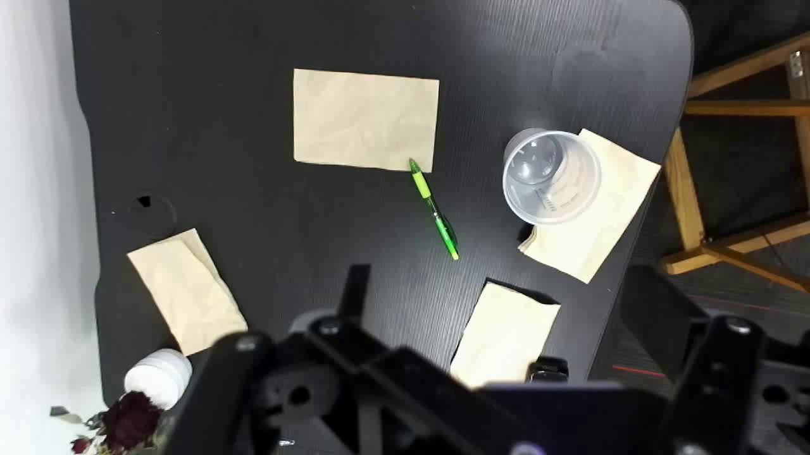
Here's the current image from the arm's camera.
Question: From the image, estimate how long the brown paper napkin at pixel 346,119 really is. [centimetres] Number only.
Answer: 16.7

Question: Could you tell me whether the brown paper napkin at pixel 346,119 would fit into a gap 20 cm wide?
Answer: Yes

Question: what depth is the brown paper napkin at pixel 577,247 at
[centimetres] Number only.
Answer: 57.4

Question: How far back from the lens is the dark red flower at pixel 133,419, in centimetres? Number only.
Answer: 59.0

